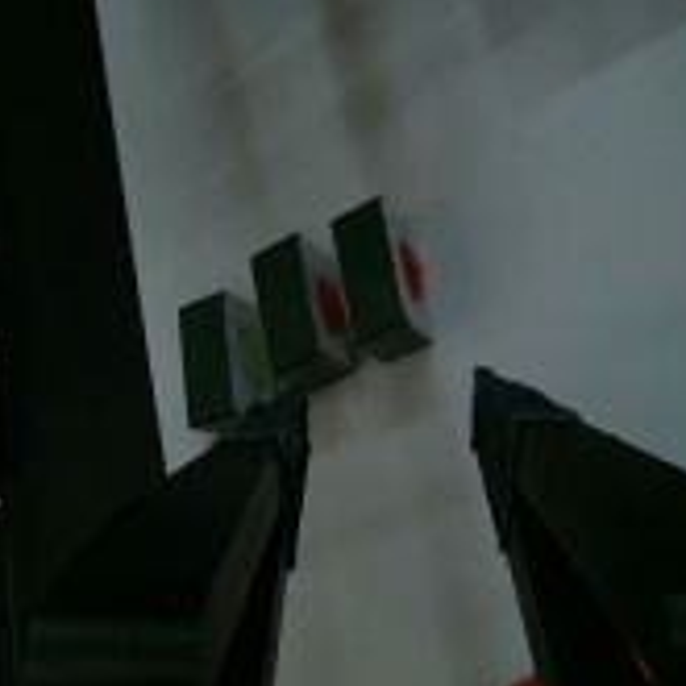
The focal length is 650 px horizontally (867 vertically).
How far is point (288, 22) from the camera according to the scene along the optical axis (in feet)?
0.99

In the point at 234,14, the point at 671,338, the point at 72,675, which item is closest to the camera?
the point at 72,675

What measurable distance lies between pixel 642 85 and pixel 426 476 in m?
0.14

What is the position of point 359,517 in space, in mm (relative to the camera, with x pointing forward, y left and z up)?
(256, -7, -51)

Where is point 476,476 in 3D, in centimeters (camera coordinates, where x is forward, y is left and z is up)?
(24.1, -4.9, -3.7)

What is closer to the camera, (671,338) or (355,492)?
(671,338)

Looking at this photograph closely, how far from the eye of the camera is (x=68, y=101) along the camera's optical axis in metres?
0.35

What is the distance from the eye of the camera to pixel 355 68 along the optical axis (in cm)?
28.4

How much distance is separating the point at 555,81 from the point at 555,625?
0.606 ft

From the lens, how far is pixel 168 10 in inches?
13.05

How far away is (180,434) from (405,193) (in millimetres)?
128

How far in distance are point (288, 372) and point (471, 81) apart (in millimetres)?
116

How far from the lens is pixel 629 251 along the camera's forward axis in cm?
23.1

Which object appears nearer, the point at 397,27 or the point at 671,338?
the point at 671,338

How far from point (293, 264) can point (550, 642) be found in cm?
15.6

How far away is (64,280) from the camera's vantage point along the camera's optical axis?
13.10 inches

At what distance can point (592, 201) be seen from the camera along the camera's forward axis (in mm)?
238

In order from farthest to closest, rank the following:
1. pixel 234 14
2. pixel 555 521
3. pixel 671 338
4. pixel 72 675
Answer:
1. pixel 234 14
2. pixel 671 338
3. pixel 555 521
4. pixel 72 675

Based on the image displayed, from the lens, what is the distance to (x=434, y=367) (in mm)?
252

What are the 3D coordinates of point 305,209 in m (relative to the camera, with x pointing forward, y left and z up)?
(0.284, 0.016, 0.044)

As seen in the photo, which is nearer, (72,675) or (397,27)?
(72,675)

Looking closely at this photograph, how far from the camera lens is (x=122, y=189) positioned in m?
0.33
